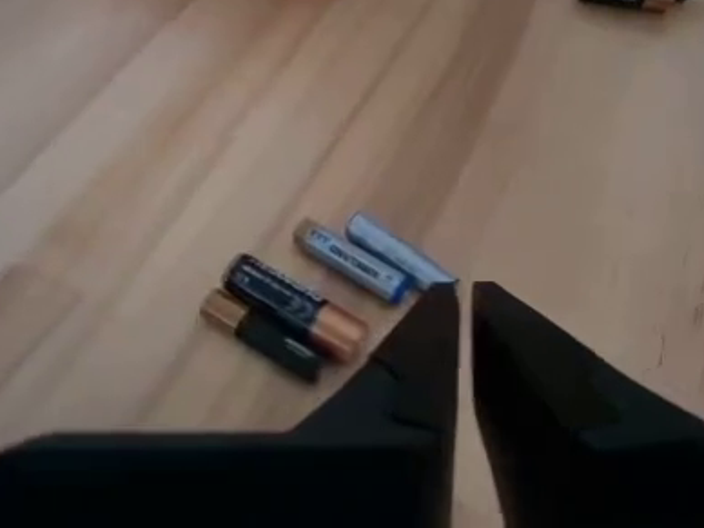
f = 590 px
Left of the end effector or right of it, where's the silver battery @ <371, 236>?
Left.
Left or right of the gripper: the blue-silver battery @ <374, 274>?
Left.
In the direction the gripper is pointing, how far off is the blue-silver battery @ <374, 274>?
Roughly 8.1 centimeters.
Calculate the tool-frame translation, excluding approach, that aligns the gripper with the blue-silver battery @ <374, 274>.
Left: 2.1 centimeters, down: 3.3 centimeters.
